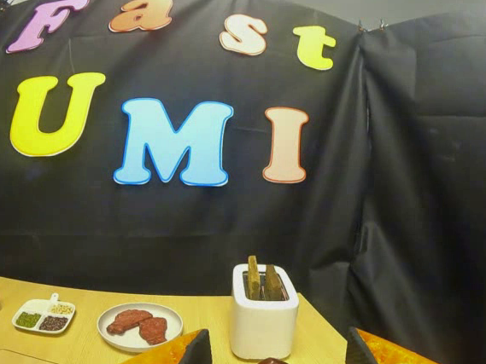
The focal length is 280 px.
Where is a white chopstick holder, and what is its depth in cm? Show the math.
Pixel: (263, 326)
Edges: (232, 307), (297, 310)
Size in pixels = sqrt((297 - 232)^2 + (310 - 307)^2) = 65 px
True size: about 11.9 cm
Depth = focal length * true size / size in pixels = 280 * 11.9 / 65 = 51.3 cm
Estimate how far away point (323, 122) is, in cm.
104.7
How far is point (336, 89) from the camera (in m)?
1.056
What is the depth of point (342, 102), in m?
1.048
